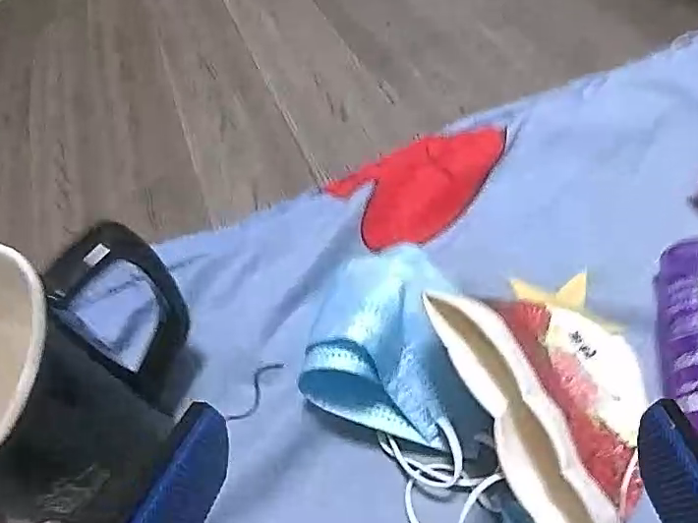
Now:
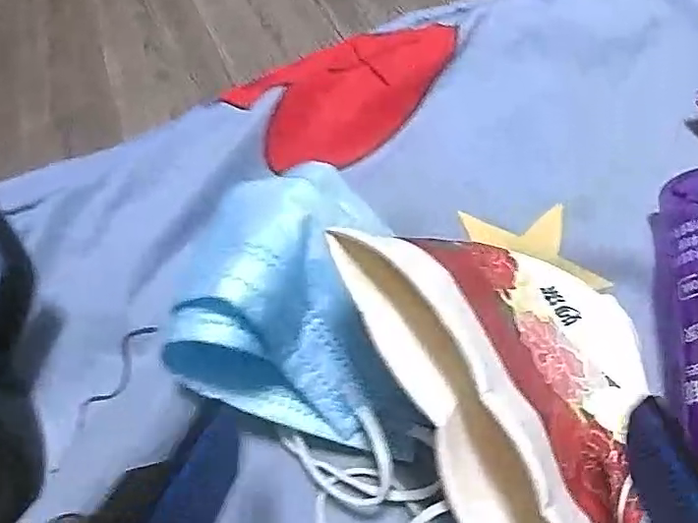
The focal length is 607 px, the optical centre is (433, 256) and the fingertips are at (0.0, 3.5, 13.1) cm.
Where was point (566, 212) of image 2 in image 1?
[589, 276]
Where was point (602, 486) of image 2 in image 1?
[609, 467]
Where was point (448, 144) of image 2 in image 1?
[500, 226]
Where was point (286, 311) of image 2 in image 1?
[389, 349]
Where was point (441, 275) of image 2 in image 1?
[499, 323]
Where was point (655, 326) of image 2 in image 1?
[653, 357]
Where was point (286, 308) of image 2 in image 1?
[389, 347]
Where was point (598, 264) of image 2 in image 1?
[611, 314]
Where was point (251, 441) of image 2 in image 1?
[355, 445]
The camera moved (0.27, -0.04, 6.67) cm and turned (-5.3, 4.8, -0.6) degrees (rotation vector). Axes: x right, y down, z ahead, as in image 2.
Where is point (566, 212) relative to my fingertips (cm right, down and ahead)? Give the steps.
In image 1: (589, 276)
Lens distortion: too large to triangulate
Depth ≈ 19.3 cm
Right of the camera = (x − centre x) × depth / focal length = (566 − 433) × 19.3 / 607 = 4.2 cm
Down from the camera = (y − centre y) × depth / focal length = (212 − 256) × 19.3 / 607 = -1.4 cm
Offset = (right, down, depth) − fingertips = (4.2, -1.4, 19.3) − (0.0, 3.5, 13.1) = (4.2, -4.9, 6.2) cm
Would the fingertips close on that exact spot? no
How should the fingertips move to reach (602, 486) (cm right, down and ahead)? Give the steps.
In image 1: (609, 467)
Lens distortion: noticeable, but triangulation still works here
Corrected for the turn = (609, 467) rotated by (5.3, -4.8, 0.6) degrees = (549, 404)
Shift in y = 404 − 486 = -82 px
Pixels from centre = 404 − 256 = 148 px
Depth = (focal length × move down − pixels from centre × move ahead) / shift = (607 × (-0.04) − 148 × 6.67) / (-82) = (-24.28 − 987.16) / (-82) = -1011.44 / (-82) = 12.3 cm
Right of the camera ≈ 3.7 cm
Down from the camera ≈ 5.0 cm
Offset = (right, down, depth) − fingertips = (3.7, 5.0, 12.3) − (0.0, 3.5, 13.1) = (3.7, 1.5, -0.8) cm
Would the fingertips close on that exact spot? maybe
